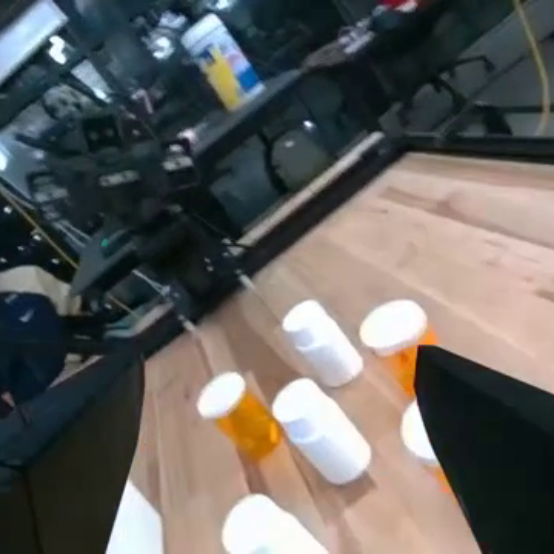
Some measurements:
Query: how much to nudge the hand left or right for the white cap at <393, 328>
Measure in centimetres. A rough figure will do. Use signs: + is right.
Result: 9
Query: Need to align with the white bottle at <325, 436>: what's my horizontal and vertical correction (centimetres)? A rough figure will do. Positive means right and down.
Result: [5, 16]
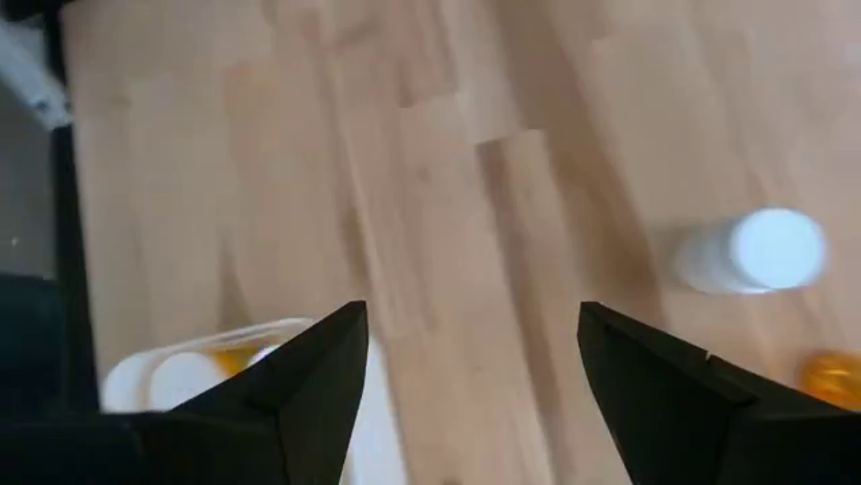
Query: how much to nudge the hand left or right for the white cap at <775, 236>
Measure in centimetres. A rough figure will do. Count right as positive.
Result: 14
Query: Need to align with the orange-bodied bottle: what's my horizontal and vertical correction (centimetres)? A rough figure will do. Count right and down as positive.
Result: [20, 9]
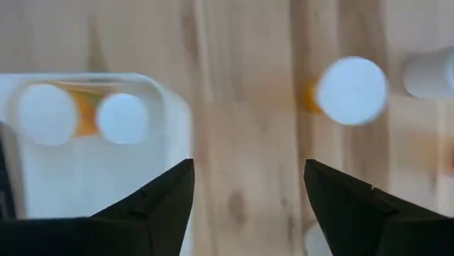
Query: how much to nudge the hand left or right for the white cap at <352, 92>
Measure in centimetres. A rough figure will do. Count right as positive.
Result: 7
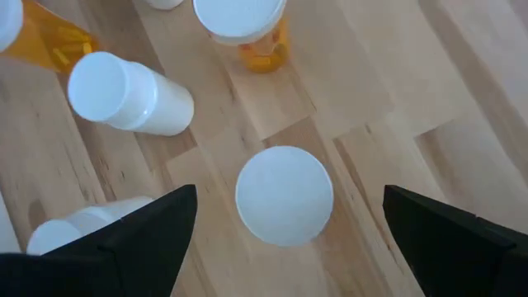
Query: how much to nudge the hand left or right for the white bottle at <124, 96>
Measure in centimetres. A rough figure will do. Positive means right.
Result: -8
